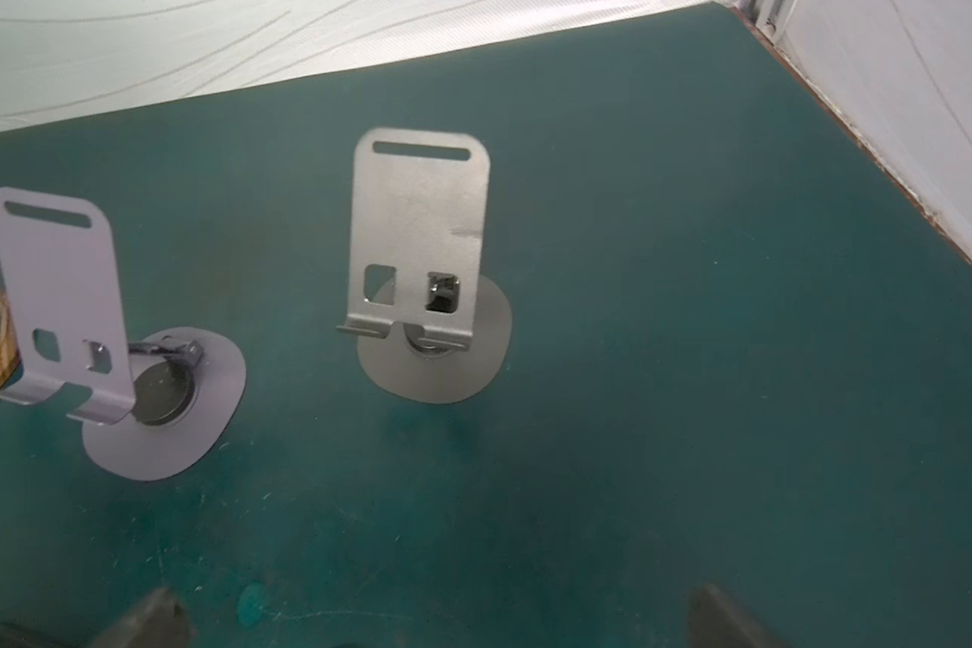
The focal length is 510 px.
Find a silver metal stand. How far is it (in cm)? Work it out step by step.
Pixel: (419, 317)
Endpoints: (418, 400), (442, 133)
Size in the image = √((442 − 418)² + (400 − 133)²) = 268 px
Actual size ≈ 12.4 cm
Distance = focal length × actual size ÷ size in the image = 510 × 12.4 ÷ 268 = 23.6 cm
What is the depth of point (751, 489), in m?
0.223
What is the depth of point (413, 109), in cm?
40.3
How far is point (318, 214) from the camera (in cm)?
34.8
